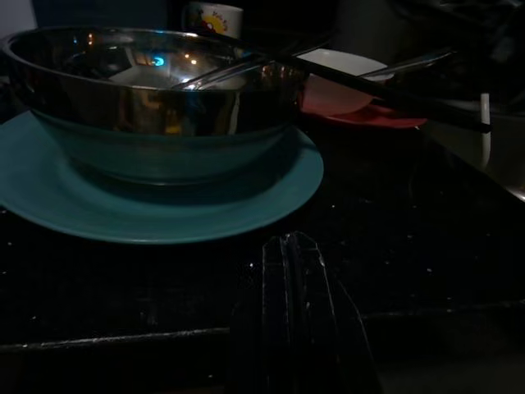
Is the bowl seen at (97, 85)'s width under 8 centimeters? no
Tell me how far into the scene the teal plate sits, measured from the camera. About 18 centimeters.
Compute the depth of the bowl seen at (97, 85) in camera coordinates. 14 centimeters, roughly.
